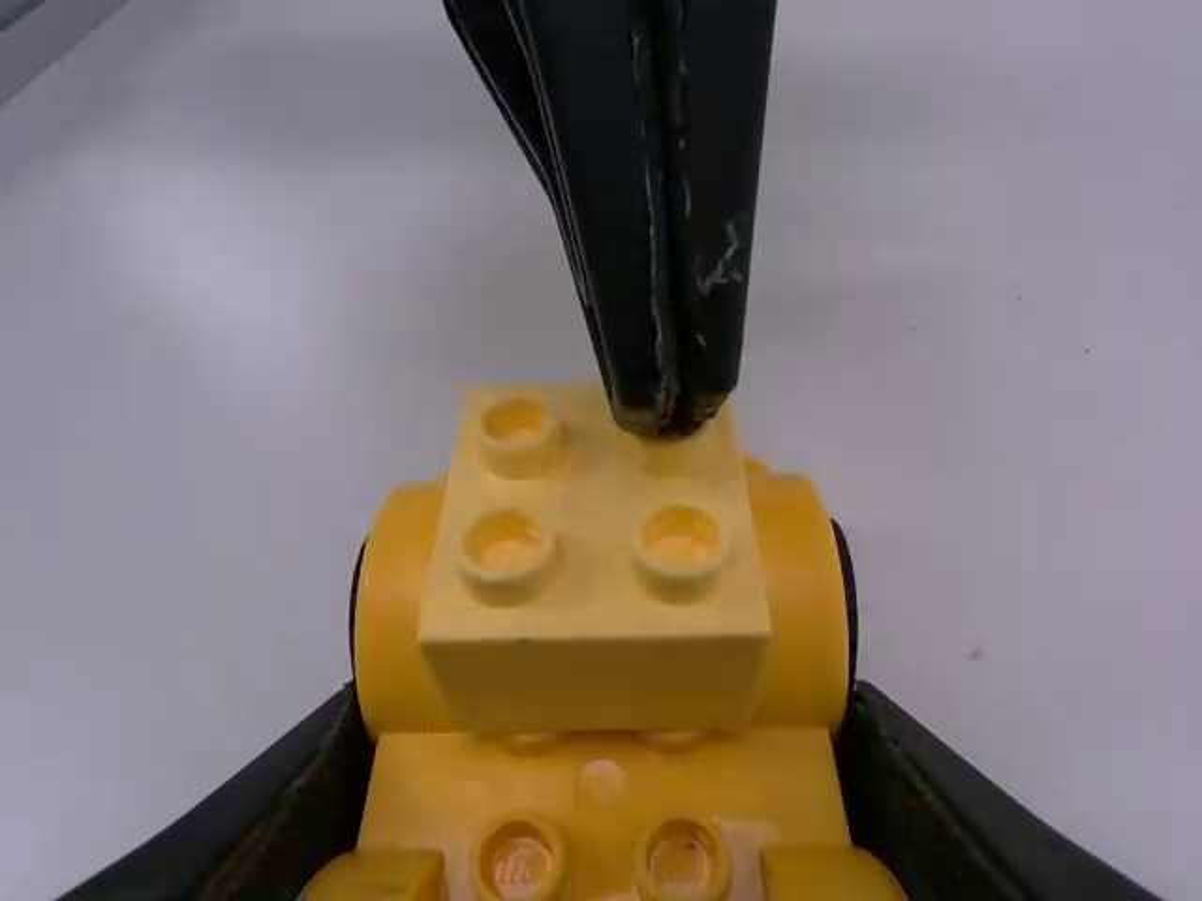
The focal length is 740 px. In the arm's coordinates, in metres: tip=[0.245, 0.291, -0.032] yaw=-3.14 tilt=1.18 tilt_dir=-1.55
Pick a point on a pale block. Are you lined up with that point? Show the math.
Pale block: pixel (596, 657)
Going straight down, the gripper lands at: (608, 729)
Error right in the image ≈ 0.000 m
Error up in the image ≈ -0.005 m, ignoring height (the point only appears above the landing spot because of the viewpoint)
Image right, in the arm's axes = (cos(yaw), sin(yaw)) = (cos(-3.14), sin(-3.14)) = (-1.000, -0.002)
Image up, in the arm's axes = (-sin(yaw), cos(yaw)) = (0.002, -1.000)
Move = error right × image right + error up × image up = 0.000 × (-1.000, -0.002) + (-0.005) × (0.002, -1.000) = (0.000, 0.005) m
Goal = tip + move = (0.245, 0.291) + (0.000, 0.005) = (0.245, 0.296) m
Length of the move = √(0.000² + 0.005²) = 0.005 m
Lined up (within 0.02 m)? 0.005 < 0.02, so yes
